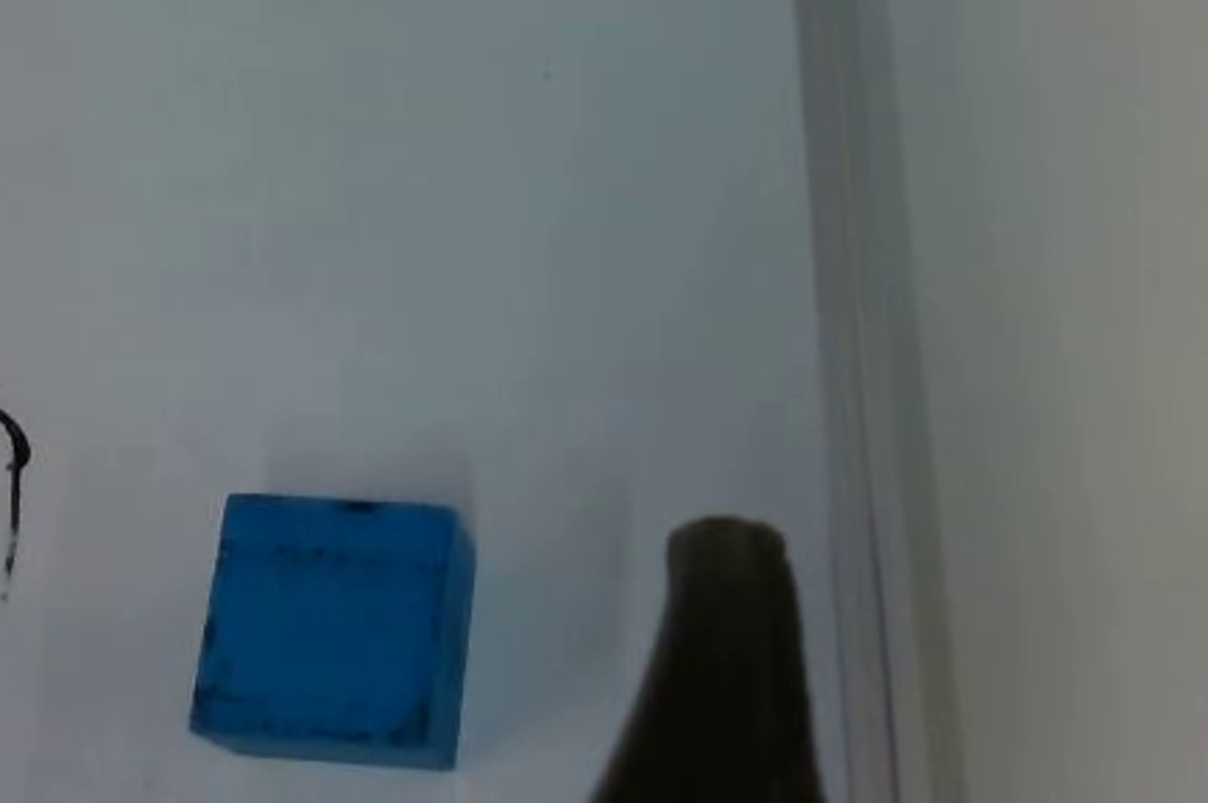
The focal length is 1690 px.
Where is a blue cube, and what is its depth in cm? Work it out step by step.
Location: (333, 625)
Opposite edges: (206, 618), (468, 640)
Size in the image = sqrt((468 - 206)**2 + (640 - 618)**2) = 263 px
Physical size ~ 5.8 cm
Depth = focal length * physical size / size in the image = 1690 * 5.8 / 263 = 37.3 cm
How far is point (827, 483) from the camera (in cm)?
41.3
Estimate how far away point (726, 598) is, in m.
0.104
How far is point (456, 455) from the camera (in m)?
0.422
